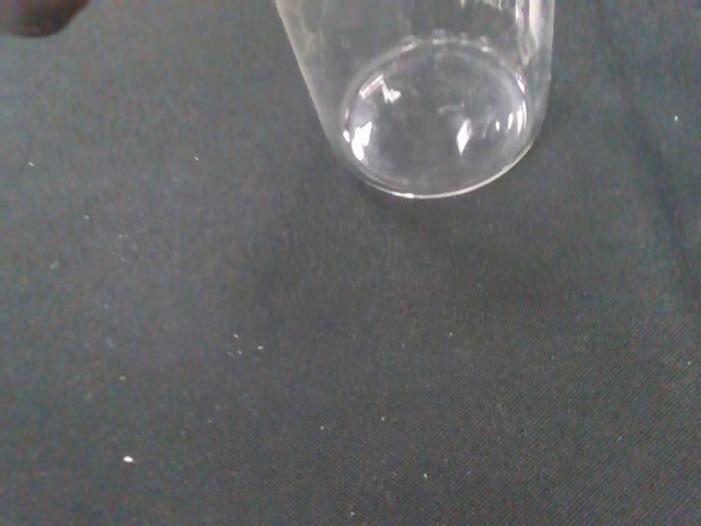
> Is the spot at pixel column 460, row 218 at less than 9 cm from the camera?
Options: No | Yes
No
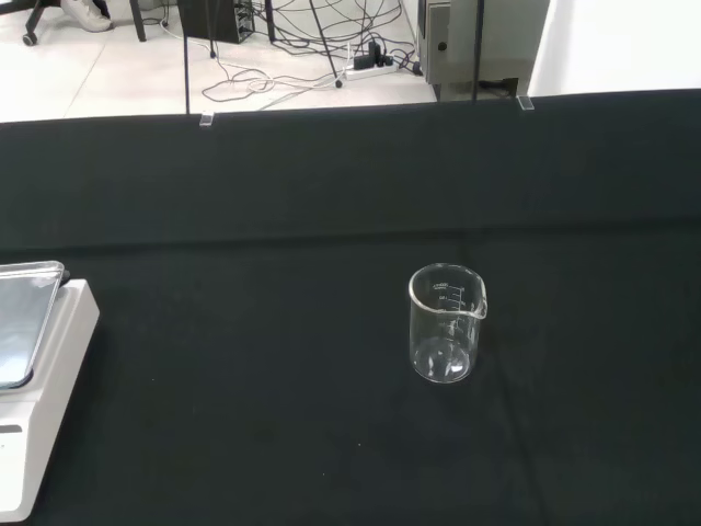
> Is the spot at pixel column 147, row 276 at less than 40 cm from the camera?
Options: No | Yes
No
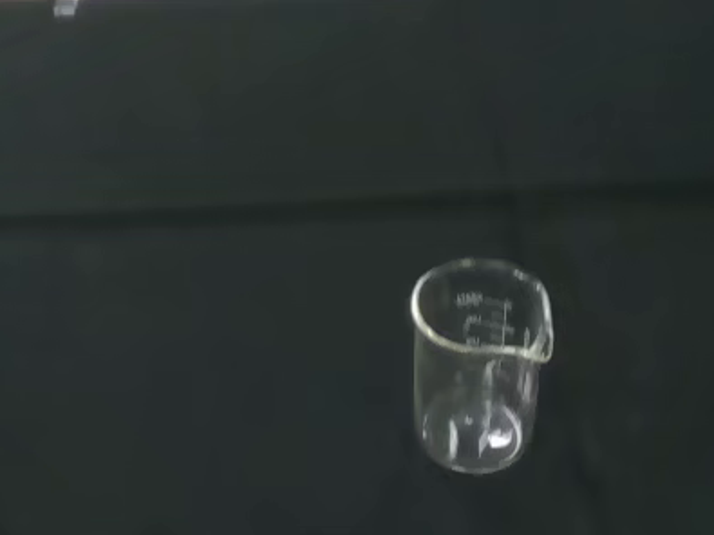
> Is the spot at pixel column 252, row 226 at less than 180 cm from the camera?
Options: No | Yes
Yes
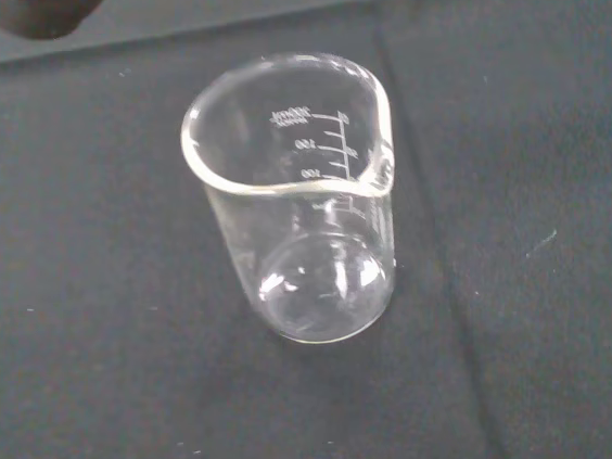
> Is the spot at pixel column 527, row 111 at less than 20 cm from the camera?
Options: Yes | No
No
